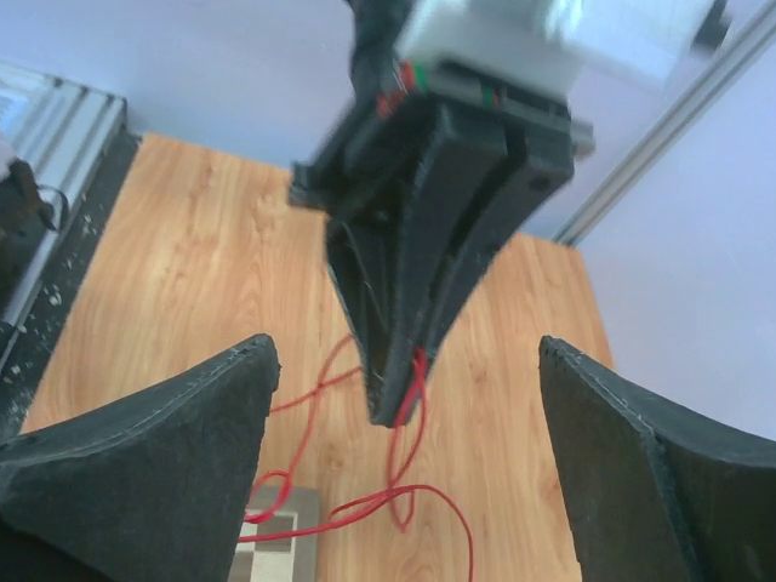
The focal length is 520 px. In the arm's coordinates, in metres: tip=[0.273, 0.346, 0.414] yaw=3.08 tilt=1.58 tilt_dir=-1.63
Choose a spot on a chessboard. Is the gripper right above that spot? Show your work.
Chessboard: at (278, 560)
Going straight down, the gripper lands: below the image
Gap right in the image ≈ 0.044 m
Gap up in the image ≈ 0.023 m
Image right, in the arm's axes = (cos(yaw), sin(yaw)) = (cos(3.08), sin(3.08)) = (-0.998, 0.062)
Image up, in the arm's axes = (-sin(yaw), cos(yaw)) = (-0.062, -0.998)
Move = gap right × image right + gap up × image up = 0.044 × (-0.998, 0.062) + 0.023 × (-0.062, -0.998) = (-0.045, -0.020) m
Goal = tip + move = (0.273, 0.346) + (-0.045, -0.020) = (0.228, 0.326) m
Length of the move = √((-0.045)² + (-0.020)²) = 0.049 m
Lined up (within 0.02 m)? 0.049 ≥ 0.02, so no
